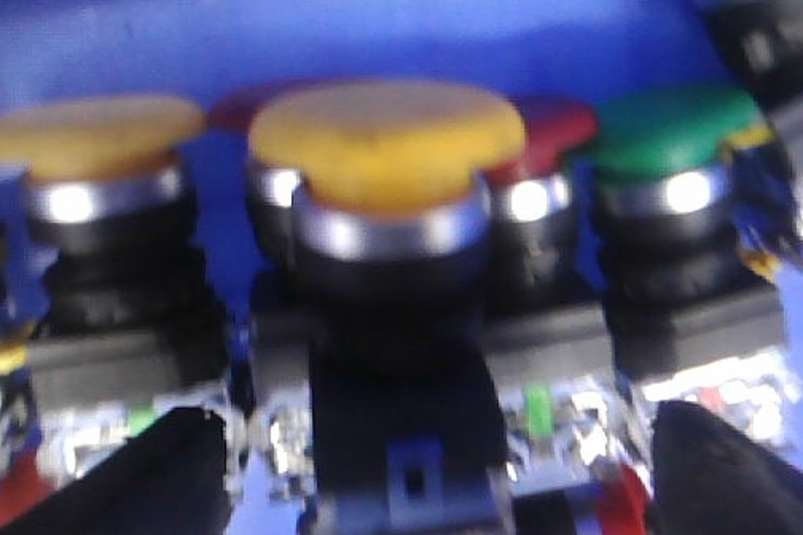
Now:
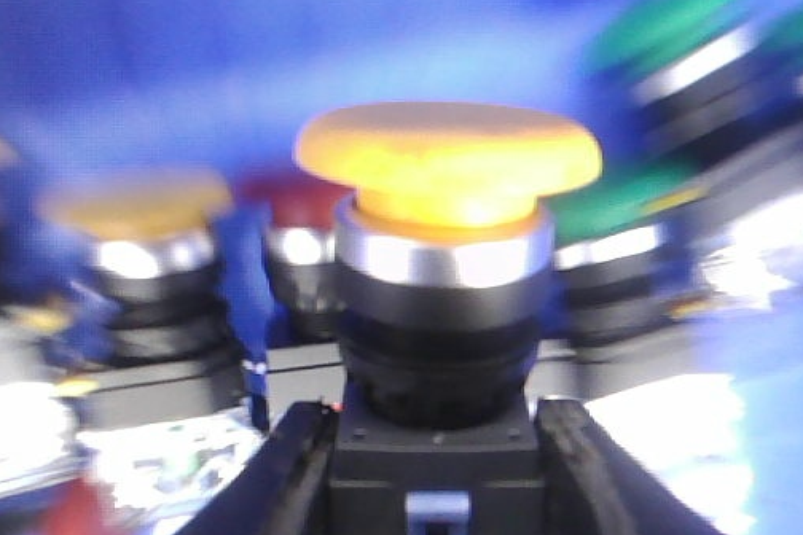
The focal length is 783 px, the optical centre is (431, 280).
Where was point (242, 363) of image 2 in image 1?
[223, 329]
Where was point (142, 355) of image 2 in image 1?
[96, 321]
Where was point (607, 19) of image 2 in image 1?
out of view
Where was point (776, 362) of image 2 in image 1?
out of view
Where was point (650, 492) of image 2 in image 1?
on the gripper
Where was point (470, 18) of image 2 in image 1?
out of view
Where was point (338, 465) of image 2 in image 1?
on the gripper
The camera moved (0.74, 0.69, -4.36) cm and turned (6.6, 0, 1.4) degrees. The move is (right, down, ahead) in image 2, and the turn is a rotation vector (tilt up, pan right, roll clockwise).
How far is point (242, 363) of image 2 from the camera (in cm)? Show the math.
Match in image 1: (223, 329)
Lens distortion: small
Without the rotation = (223, 329) rotated by (-6.6, 0, -1.4) degrees = (222, 426)
Shift in y = 426 - 363 = 63 px
Pixels from centre = 426 - 280 = 146 px
Depth = (focal length × move down - pixels from centre × move ahead) / shift = (783 × 0.69 - 146 × (-4.36)) / 63 = (540.27 - (-636.56)) / 63 = 1176.83 / 63 = 18.7 cm
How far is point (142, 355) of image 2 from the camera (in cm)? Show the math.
Match in image 1: (96, 321)
Lens distortion: small
Without the rotation = (96, 321) rotated by (-6.6, 0, -1.4) degrees = (94, 421)
Shift in y = 421 - 355 = 66 px
Pixels from centre = 421 - 280 = 141 px
Depth = (focal length × move down - pixels from centre × move ahead) / shift = (783 × 0.69 - 141 × (-4.36)) / 66 = (540.27 - (-614.76)) / 66 = 1155.03 / 66 = 17.5 cm
